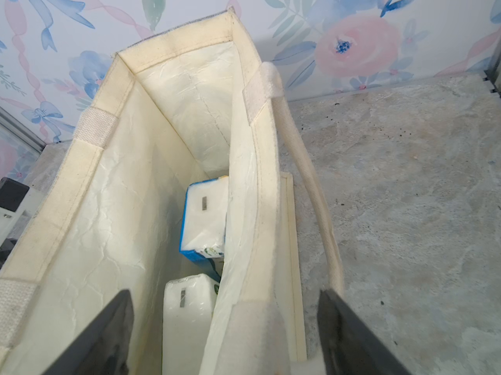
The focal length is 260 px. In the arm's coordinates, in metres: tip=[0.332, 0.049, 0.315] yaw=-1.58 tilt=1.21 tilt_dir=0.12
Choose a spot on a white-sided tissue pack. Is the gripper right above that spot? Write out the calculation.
White-sided tissue pack: at (206, 197)
Going straight down, the gripper lands at: (315, 374)
Offset right in the picture ≈ -0.093 m
Offset up in the picture ≈ 0.164 m
Picture right, in the arm's axes = (cos(yaw), sin(yaw)) = (cos(-1.58), sin(-1.58)) = (-0.009, -1.000)
Picture up, in the arm's axes = (-sin(yaw), cos(yaw)) = (1.000, -0.009)
Move = offset right × picture right + offset up × picture up = -0.093 × (-0.009, -1.000) + 0.164 × (1.000, -0.009) = (0.165, 0.092) m
Target = tip + move = (0.332, 0.049) + (0.165, 0.092) = (0.497, 0.141) m
Length of the move = √(0.165² + 0.092²) = 0.189 m
Lined up (within 0.02 m)? 0.189 ≥ 0.02, so no
